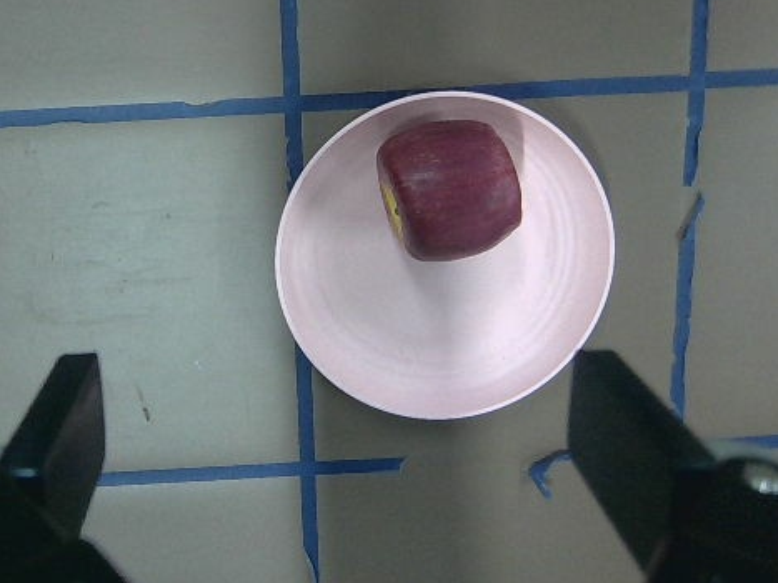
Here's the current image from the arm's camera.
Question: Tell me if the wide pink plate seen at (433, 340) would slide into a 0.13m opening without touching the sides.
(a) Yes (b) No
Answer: b

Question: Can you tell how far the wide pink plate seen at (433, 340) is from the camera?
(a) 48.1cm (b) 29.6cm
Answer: a

